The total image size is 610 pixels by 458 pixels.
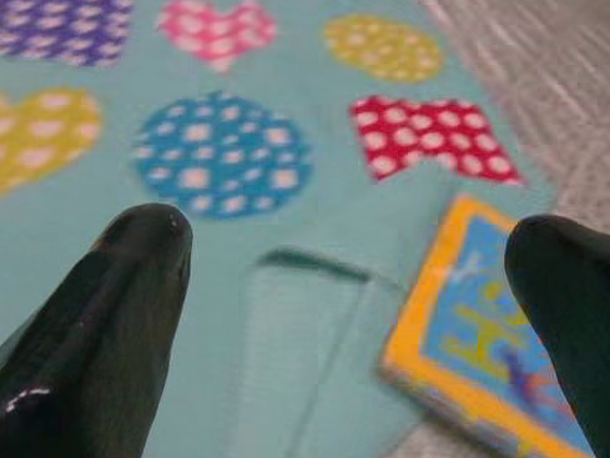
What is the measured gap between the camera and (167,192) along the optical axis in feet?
1.073

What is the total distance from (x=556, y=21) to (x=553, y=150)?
0.322 metres

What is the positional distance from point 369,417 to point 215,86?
0.287 meters

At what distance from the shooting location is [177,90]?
0.402 metres

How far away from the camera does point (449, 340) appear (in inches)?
10.68

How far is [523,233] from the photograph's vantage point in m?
0.097

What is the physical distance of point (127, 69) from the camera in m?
0.409

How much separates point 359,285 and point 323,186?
88 millimetres

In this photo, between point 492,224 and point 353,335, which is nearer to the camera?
point 353,335

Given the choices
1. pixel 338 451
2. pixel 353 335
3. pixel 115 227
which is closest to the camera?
pixel 115 227

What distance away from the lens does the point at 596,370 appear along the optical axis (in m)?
0.076

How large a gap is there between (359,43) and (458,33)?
14.6cm

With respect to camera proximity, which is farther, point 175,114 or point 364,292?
point 175,114

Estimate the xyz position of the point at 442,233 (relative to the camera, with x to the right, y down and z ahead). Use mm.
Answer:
(89, 3, 326)

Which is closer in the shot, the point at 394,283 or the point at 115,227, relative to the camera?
the point at 115,227

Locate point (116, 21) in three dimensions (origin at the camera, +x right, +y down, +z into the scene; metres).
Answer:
(-0.169, -0.186, 0.452)

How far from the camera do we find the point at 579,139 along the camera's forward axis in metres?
0.468

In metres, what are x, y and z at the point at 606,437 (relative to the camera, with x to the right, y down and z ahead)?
(0.045, 0.031, 0.075)

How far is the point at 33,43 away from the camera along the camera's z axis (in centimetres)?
40.6

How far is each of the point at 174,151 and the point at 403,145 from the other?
0.178 metres

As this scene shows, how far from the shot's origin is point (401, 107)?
0.441m

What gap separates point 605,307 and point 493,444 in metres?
0.212

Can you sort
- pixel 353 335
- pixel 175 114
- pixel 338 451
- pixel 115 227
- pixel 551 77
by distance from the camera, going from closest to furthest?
pixel 115 227, pixel 338 451, pixel 353 335, pixel 175 114, pixel 551 77
